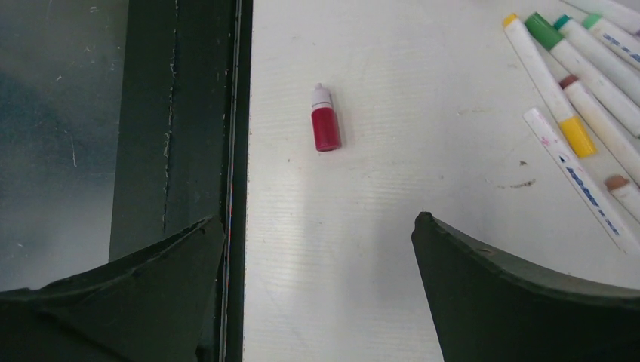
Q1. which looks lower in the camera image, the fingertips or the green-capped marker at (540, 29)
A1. the fingertips

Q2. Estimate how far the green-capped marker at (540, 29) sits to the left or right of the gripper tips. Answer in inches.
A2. right 6.6

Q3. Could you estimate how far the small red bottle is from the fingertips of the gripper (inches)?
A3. 5.7

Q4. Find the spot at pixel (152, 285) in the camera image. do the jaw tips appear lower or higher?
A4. higher

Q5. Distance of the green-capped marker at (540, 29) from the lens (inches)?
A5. 9.6

